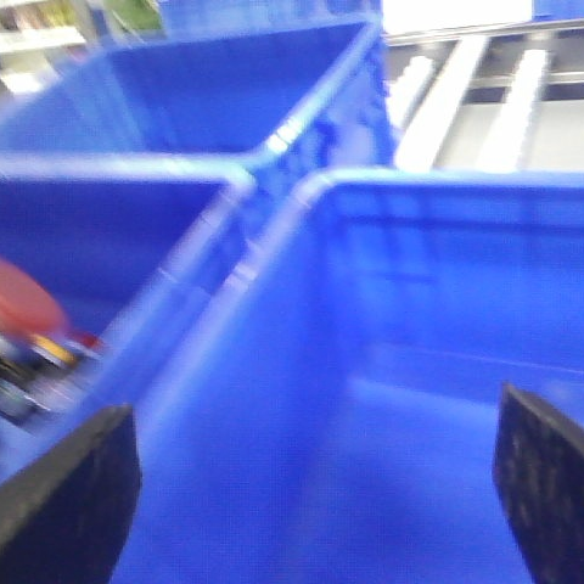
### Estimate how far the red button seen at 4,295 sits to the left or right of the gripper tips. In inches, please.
left by 4.4 inches

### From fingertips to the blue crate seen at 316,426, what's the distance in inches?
about 12.3 inches

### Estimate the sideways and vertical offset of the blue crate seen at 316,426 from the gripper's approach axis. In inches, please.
right by 0.2 inches / down by 6.9 inches

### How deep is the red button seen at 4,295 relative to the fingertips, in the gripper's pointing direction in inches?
about 4.0 inches

